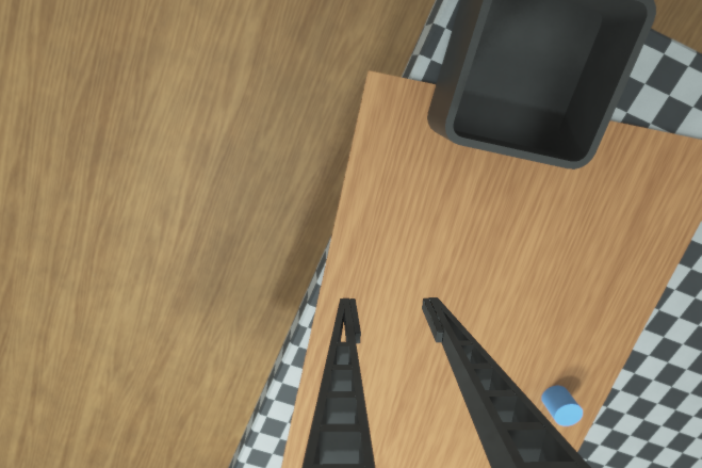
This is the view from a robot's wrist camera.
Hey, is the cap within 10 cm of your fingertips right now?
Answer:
no
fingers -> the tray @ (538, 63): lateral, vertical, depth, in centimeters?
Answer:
right by 11.2 cm, then up by 8.1 cm, then forward by 14.7 cm
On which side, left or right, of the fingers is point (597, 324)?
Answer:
right
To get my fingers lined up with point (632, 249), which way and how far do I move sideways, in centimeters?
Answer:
right by 20.6 cm
